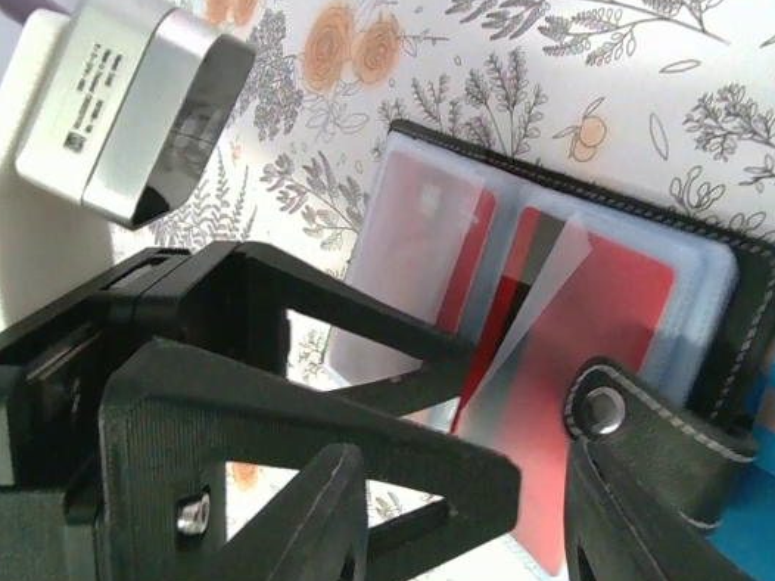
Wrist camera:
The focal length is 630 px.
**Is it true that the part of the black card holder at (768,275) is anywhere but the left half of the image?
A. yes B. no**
A

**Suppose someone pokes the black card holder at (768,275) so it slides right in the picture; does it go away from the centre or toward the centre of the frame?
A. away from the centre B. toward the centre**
A

